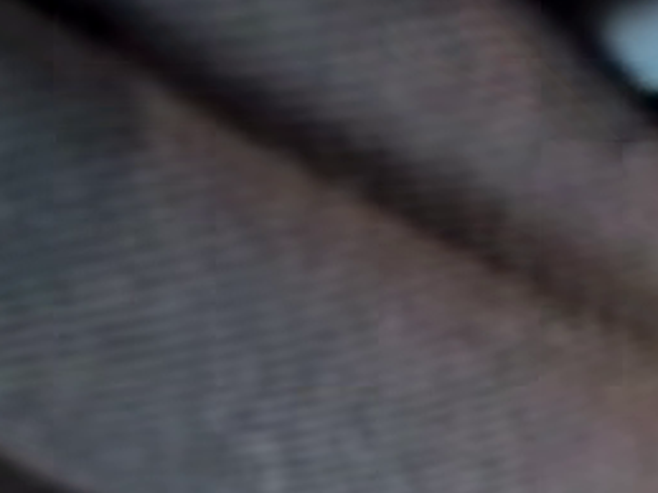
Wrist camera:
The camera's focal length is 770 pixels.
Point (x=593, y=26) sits 0.06 m from the camera.
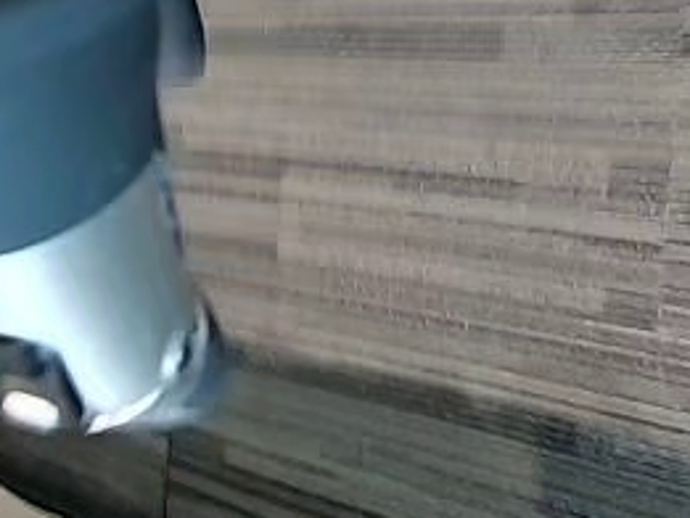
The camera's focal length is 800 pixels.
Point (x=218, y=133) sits 0.81 m from the camera.
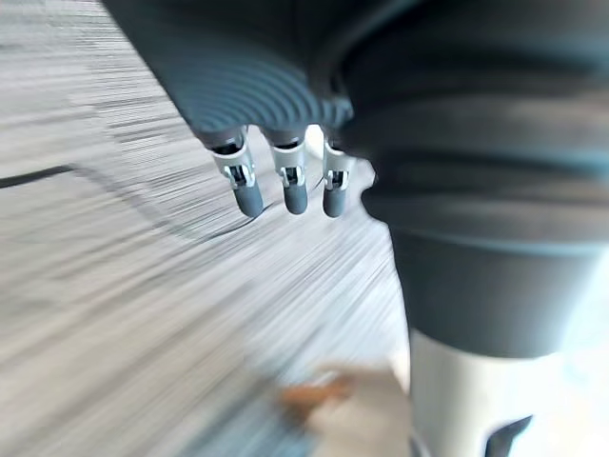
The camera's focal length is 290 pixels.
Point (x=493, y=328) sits 0.06 m from the camera.
